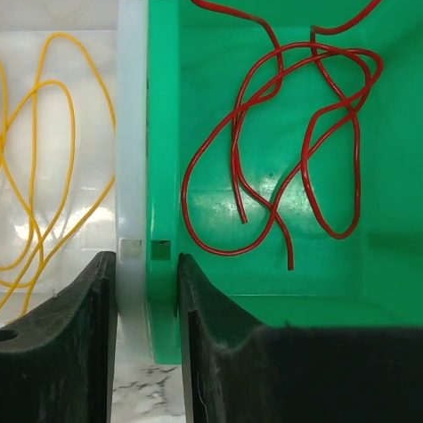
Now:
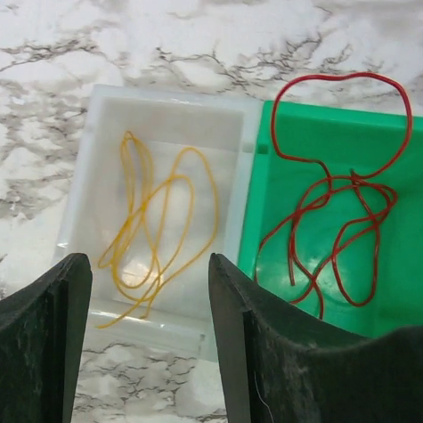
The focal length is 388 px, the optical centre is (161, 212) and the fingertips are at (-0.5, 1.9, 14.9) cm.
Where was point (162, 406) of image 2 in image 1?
[147, 407]
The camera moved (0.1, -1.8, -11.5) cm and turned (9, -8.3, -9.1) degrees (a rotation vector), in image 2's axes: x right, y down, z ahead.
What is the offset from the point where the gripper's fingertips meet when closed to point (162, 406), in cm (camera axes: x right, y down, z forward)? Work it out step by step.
Match in image 1: (147, 407)
Lens distortion: small
With the camera's turn undone = (147, 407) rotated by (-9, 8.3, 9.1) degrees = (166, 490)
Shift in y = 490 − 406 = 84 px
Pixels from centre = 490 − 212 = 278 px
Depth = (focal length × move down − pixels from centre × move ahead) ÷ shift = (388 × (-1.8) − 278 × (-11.5)) ÷ 84 = (-698.4 − (-3197)) ÷ 84 = 2498.6 ÷ 84 = 29.7 cm
Right of the camera = (x − centre x) × depth ÷ focal length = (162 − 161) × 29.7 ÷ 388 = 0.1 cm
Down from the camera = (y − centre y) × depth ÷ focal length = (406 − 212) × 29.7 ÷ 388 = 14.8 cm
From the fingertips = (right, down, depth) − fingertips = (0.1, 14.8, 29.7) − (-0.5, 1.9, 14.9) = (0.6, 12.9, 14.8) cm
Between the fingers? no
